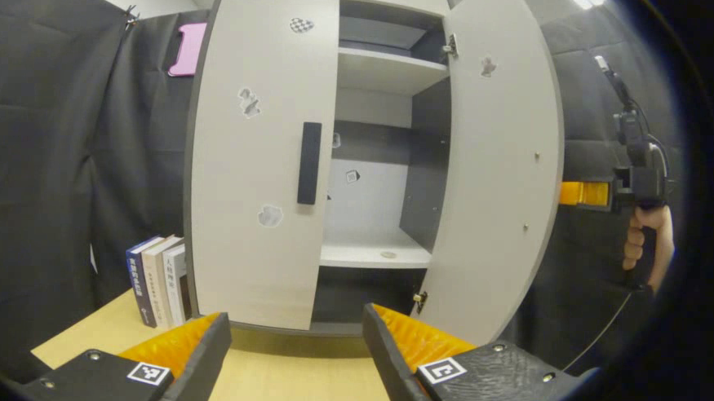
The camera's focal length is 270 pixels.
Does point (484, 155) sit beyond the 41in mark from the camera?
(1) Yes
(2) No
2
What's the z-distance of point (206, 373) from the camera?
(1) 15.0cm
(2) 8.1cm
2
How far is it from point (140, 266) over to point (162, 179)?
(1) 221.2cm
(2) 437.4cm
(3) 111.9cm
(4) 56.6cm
4
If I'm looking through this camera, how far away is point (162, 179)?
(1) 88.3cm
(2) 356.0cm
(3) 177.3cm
1
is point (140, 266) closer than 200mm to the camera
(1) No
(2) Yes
1
